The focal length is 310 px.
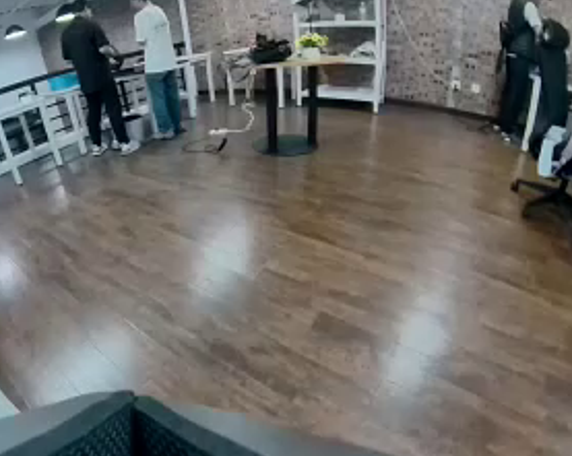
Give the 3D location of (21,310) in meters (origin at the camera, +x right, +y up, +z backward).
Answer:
(-1.152, -0.387, -1.035)

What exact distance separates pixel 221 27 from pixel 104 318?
4.811 metres

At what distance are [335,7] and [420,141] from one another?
2.079 m

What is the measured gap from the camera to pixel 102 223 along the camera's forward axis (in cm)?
169.9

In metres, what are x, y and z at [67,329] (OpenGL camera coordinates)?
(-0.842, -0.421, -1.003)

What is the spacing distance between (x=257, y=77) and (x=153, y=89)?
82.86 inches

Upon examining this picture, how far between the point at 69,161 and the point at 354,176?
2751 mm

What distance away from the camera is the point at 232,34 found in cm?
442.9

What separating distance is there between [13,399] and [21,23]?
23.562ft

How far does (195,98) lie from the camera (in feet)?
13.070

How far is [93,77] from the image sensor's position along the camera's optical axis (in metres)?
2.326

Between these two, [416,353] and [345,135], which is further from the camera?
[345,135]

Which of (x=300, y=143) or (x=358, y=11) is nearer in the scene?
(x=300, y=143)

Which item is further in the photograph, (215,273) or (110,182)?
(110,182)

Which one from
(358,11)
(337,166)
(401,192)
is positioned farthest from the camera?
(358,11)

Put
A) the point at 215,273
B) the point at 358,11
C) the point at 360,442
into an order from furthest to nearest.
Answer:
1. the point at 358,11
2. the point at 215,273
3. the point at 360,442

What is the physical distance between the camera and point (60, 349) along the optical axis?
91.7 centimetres

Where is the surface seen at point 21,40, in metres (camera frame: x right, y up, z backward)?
(-4.758, 4.034, -4.205)

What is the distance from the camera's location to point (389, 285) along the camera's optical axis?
1.403 meters

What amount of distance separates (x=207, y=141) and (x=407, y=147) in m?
1.799

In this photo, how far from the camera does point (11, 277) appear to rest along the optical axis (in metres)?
1.201

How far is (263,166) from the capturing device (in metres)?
2.436

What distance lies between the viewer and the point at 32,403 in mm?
712
